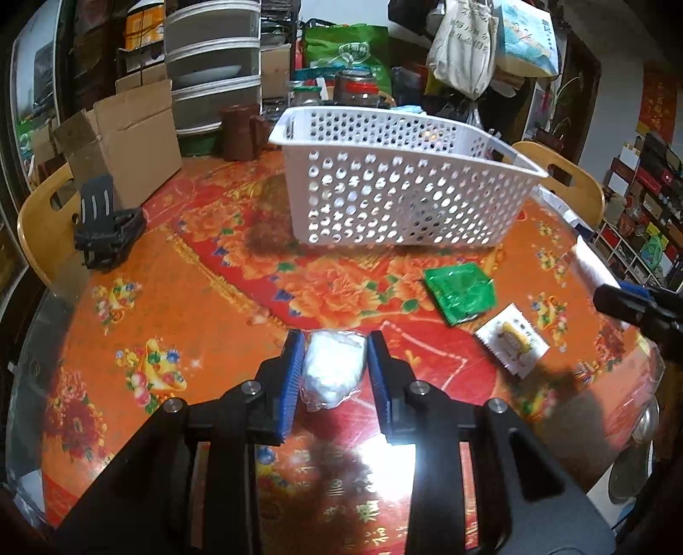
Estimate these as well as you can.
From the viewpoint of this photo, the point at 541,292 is 9.9 in away.
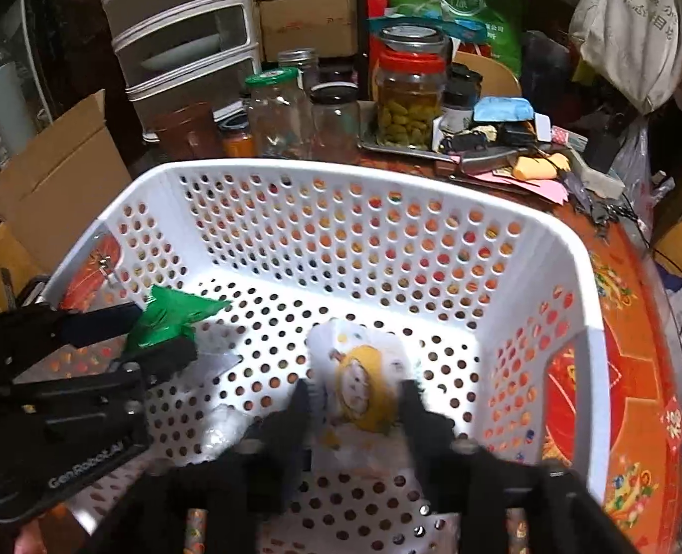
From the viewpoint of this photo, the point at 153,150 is 17.9 in away.
